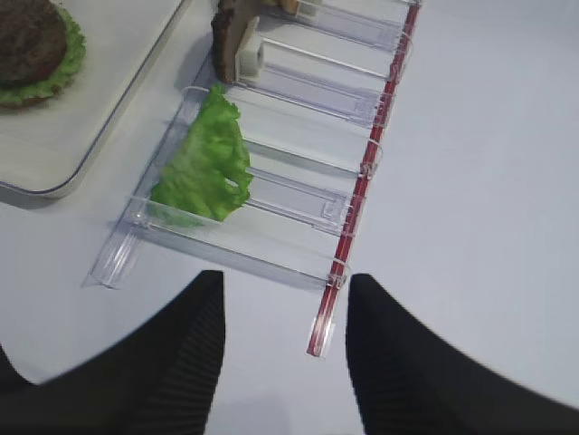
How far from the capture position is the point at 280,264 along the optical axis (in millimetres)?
360

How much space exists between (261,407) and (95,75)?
1.075 ft

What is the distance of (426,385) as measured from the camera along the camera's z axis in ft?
0.217

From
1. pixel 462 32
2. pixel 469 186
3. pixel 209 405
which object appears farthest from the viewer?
pixel 462 32

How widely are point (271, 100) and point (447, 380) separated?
0.385m

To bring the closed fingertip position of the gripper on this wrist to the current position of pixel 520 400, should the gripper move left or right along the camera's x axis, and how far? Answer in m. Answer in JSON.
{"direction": "right", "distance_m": 0.032}

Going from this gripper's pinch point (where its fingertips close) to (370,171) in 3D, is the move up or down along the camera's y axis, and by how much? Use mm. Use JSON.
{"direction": "up", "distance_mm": 54}

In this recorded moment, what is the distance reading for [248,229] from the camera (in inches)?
14.59

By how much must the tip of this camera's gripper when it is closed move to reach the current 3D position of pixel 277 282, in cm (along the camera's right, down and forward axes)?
(-1.1, 3.8, 23.1)

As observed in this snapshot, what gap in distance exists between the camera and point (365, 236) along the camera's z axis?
1.237 ft

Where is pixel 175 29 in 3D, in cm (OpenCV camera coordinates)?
(-11.9, -17.8, 45.4)

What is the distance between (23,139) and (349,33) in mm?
330

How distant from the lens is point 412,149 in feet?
1.371

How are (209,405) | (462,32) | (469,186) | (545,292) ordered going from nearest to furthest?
(209,405) → (545,292) → (469,186) → (462,32)

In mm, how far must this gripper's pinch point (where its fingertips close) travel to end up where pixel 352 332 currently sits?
20

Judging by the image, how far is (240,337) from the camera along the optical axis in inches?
13.12

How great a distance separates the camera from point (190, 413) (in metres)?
0.085

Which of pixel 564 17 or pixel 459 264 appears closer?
pixel 459 264

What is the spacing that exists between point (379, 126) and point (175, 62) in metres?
0.209

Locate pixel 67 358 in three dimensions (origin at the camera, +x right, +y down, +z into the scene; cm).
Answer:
(-16.0, 11.0, 31.8)

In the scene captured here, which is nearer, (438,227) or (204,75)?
(438,227)

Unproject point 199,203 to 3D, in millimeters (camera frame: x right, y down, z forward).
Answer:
(-72, 0, 344)

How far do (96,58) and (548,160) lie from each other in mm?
443

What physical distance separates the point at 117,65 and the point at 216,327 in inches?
15.23

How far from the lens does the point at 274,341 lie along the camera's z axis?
13.16 inches

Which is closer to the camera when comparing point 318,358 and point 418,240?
point 318,358

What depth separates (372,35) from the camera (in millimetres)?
473
